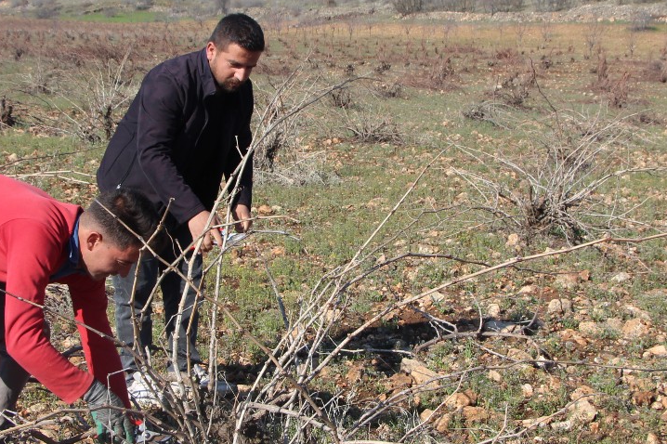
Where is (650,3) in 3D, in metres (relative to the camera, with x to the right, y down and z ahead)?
(14.08, -9.68, 35.74)

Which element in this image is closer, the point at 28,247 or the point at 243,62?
the point at 28,247

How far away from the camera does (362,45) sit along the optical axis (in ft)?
77.5

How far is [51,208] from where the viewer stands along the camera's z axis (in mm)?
2405

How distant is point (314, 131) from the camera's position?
34.6 feet

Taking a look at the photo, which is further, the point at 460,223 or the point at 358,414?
the point at 460,223

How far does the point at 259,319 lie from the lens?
451cm

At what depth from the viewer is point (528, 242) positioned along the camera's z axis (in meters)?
6.03

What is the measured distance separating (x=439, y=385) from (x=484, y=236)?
2647mm

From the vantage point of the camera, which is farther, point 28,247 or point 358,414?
point 358,414

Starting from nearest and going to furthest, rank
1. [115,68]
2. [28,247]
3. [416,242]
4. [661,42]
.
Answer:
1. [28,247]
2. [416,242]
3. [115,68]
4. [661,42]

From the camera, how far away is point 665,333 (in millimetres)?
4458

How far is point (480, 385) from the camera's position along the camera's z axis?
3.71 metres

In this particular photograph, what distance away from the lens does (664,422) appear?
355cm

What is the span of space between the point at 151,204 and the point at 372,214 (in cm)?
450

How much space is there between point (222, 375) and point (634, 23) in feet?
94.7

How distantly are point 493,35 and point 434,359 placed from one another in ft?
82.2

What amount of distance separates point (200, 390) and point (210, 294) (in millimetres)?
1888

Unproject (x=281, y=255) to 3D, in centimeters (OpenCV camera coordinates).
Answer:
(-37, 24, 566)

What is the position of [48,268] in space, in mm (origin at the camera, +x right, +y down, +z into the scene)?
(-834, 138, 2334)

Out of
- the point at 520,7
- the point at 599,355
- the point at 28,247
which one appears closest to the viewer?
the point at 28,247

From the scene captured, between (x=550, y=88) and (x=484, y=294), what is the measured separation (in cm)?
1194

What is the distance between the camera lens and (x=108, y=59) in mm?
14082
